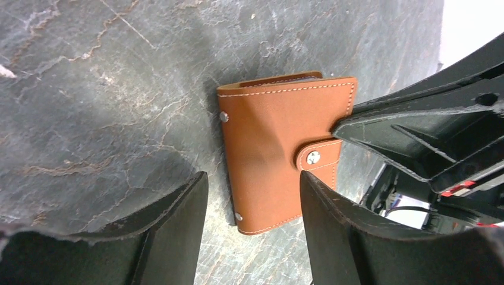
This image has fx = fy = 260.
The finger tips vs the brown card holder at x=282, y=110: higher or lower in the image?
lower
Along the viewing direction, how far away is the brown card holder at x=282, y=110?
0.145 m
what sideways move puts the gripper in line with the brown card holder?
right 0.017 m
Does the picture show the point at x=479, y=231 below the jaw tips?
yes
